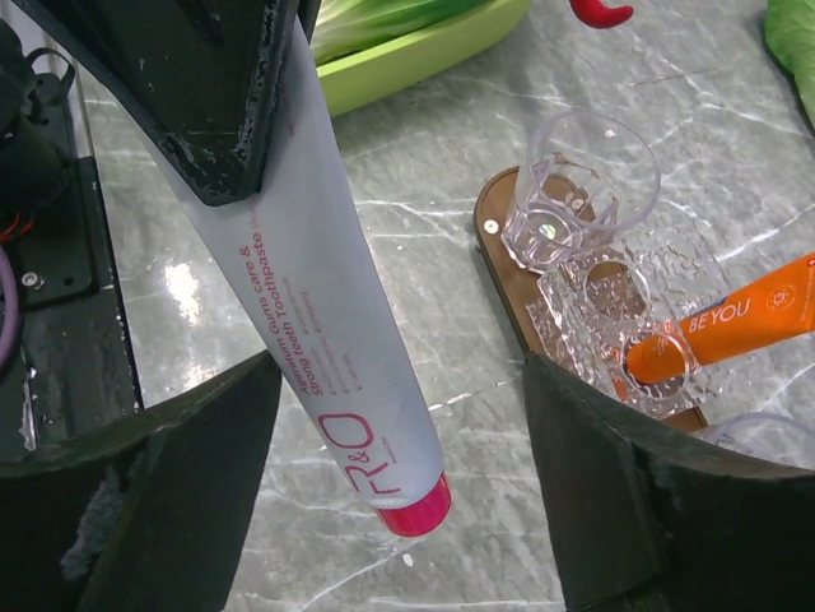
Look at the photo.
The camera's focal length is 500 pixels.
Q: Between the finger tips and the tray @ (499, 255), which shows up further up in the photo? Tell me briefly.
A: The tray @ (499, 255) is further up in the photo.
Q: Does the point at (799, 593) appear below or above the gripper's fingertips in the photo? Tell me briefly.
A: In the photo, the point at (799, 593) is below the gripper's fingertips.
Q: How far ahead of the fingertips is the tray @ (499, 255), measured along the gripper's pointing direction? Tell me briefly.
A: 18.5 centimeters.
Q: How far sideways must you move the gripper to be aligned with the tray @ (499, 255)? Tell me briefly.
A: I'd say 6.5 centimeters right.
